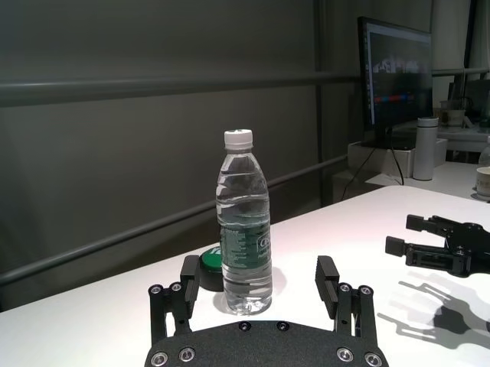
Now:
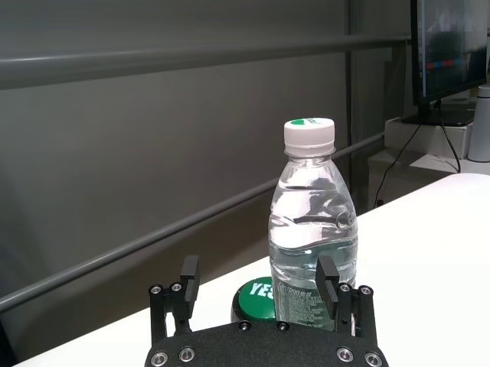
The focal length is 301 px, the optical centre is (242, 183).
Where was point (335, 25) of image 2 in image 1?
[306, 62]
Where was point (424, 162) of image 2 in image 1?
[377, 179]
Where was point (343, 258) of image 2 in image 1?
[258, 212]
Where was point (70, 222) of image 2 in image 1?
[68, 218]
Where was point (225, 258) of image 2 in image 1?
hidden
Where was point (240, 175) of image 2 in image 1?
hidden
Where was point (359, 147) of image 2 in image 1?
[324, 165]
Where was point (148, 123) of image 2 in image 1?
[141, 137]
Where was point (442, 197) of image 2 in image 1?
[374, 202]
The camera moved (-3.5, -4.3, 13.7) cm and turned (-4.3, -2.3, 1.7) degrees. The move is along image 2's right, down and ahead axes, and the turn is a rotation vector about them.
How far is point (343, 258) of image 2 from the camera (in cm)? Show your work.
Same point in image 1: (258, 212)
Lens distortion: small
Corrected for the turn = (258, 212) rotated by (4.3, 2.3, -1.7) degrees = (271, 189)
Shift in x = 271 - 343 = -72 px
Pixels from centre = 271 - 242 = 29 px
Depth = (focal length · move right - pixels from centre · move ahead) / shift = (301 · (-3.5) - 29 · 13.7) / (-72) = (-1053.5 - 397.3) / (-72) = -1450.8 / (-72) = 20.1 cm
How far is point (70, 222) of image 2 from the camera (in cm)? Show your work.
Same point in image 1: (68, 218)
Lens distortion: small
Corrected for the turn = (68, 218) rotated by (4.3, 2.3, -1.7) degrees = (86, 200)
Shift in y = 200 - 222 = -22 px
Pixels from centre = 200 - 183 = 17 px
Depth = (focal length · move down - pixels from centre · move ahead) / shift = (301 · (-4.3) - 17 · 13.7) / (-22) = (-1294.3 - 232.9) / (-22) = -1527.2 / (-22) = 69.4 cm
